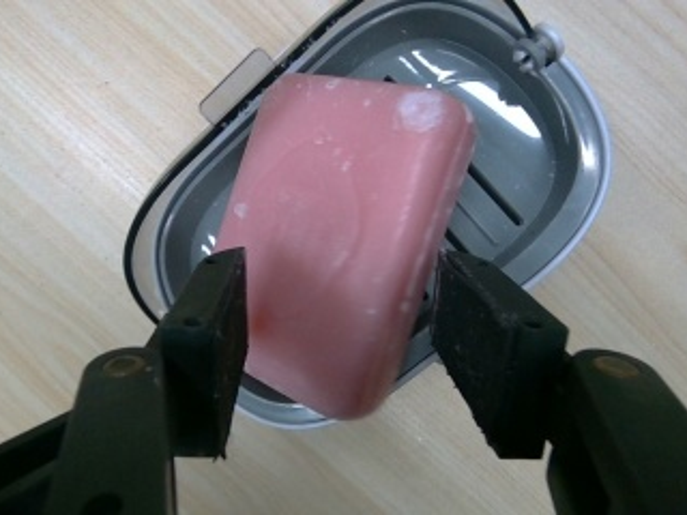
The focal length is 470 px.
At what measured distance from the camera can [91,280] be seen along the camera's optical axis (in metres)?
0.183

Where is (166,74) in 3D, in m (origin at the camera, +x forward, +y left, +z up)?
(0.167, 0.066, 0.068)

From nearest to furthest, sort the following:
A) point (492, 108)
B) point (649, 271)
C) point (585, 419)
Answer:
point (585, 419)
point (492, 108)
point (649, 271)

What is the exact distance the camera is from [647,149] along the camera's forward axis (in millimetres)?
169

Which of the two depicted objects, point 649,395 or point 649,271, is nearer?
point 649,395

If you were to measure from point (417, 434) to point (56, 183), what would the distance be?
176 mm

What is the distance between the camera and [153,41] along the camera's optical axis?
0.165 m

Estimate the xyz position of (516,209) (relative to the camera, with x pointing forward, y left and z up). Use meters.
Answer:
(0.163, -0.058, 0.016)

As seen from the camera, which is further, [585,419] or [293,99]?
[293,99]

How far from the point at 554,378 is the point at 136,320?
16.2 cm

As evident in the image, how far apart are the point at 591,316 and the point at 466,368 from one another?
0.374 ft

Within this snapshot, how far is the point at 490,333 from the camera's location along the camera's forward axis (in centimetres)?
8.0

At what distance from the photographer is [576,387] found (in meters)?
0.069

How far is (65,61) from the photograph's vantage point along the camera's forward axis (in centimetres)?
16.7

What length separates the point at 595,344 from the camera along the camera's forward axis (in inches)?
7.18

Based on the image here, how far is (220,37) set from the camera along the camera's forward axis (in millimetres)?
165

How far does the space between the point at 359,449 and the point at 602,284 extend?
4.42 inches
